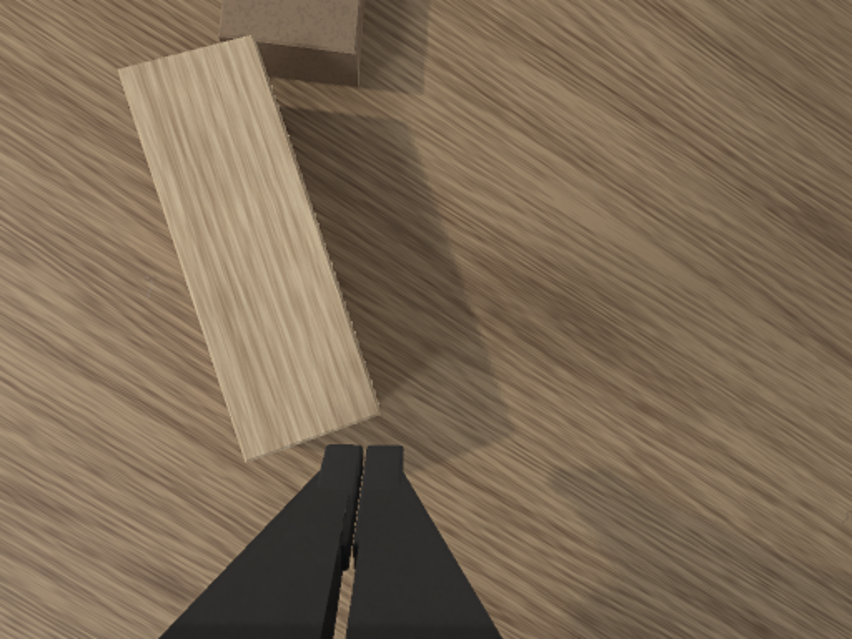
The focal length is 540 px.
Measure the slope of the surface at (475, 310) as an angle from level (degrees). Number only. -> 0
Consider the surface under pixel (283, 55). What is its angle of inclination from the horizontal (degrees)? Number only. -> 90
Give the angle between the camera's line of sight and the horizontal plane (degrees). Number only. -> 82
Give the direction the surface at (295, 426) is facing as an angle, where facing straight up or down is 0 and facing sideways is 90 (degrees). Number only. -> 0
